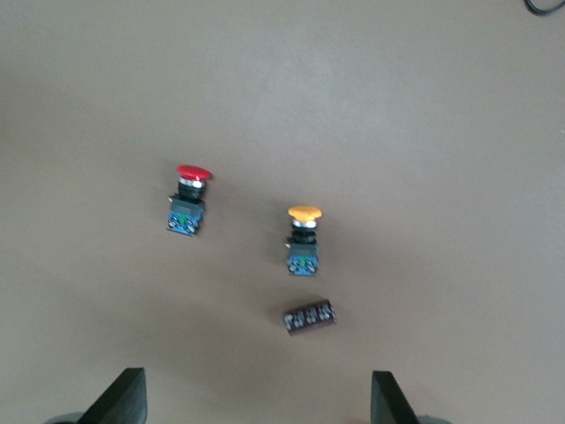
how much further does the gripper need to advance to be level with the red-capped button at (191, 173)
(in cm)
=> 28.9cm.
Horizontally speaking, is the red-capped button at (191, 173) right of the tool tip? (Y/N)
=> N.
what's the forward distance to the orange-yellow-capped button at (301, 213) from the fingertips along the tool axis
(in cm)
=> 29.0cm.
What translation, sideways and vertical only, points the jaws at the orange-yellow-capped button at (301, 213)? (in cm)
=> 3.0cm to the right and 5.8cm up.
